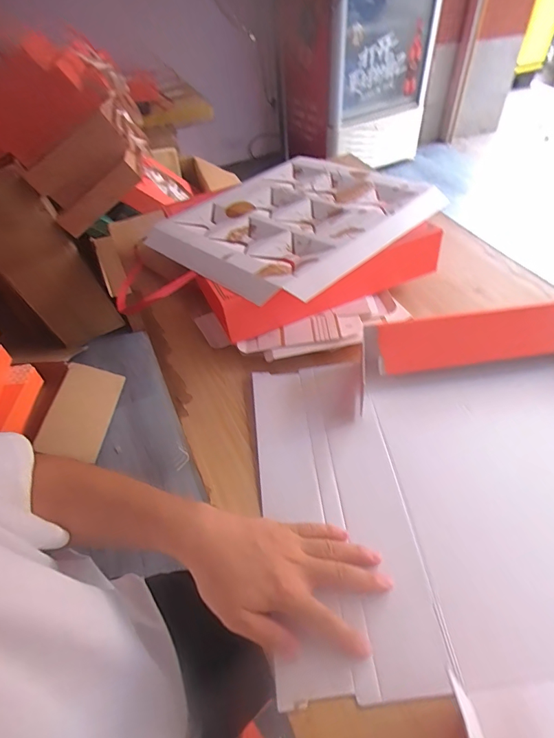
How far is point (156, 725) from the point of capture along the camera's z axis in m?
0.379

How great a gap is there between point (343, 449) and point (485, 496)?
0.160m

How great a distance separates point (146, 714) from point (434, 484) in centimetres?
35.6

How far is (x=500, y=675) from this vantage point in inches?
13.60

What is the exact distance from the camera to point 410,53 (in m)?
1.999

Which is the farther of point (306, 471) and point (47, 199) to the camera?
point (47, 199)

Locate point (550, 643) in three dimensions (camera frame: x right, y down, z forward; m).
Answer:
(0.233, 0.235, 0.360)

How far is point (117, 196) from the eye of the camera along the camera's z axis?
1.276m

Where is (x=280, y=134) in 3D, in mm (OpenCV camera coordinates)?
(20, -1221, 2193)

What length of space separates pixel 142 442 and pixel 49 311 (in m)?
0.600

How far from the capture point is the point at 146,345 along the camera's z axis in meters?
1.714

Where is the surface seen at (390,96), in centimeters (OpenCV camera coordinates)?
(56.0, -135.0, 208.9)

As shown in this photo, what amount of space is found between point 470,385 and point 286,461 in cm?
24.5

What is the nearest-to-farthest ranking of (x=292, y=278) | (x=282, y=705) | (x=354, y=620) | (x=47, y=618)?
(x=47, y=618) → (x=282, y=705) → (x=354, y=620) → (x=292, y=278)

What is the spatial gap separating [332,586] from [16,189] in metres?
1.308

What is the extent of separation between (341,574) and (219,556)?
0.369ft

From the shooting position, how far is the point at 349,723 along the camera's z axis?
33.2 cm

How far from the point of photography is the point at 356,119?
2.067 meters

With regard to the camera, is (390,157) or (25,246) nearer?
(25,246)

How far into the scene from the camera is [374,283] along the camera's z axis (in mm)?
630

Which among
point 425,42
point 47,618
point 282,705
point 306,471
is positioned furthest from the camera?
point 425,42

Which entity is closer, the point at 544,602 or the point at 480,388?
the point at 544,602

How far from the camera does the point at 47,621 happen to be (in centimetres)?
30.5
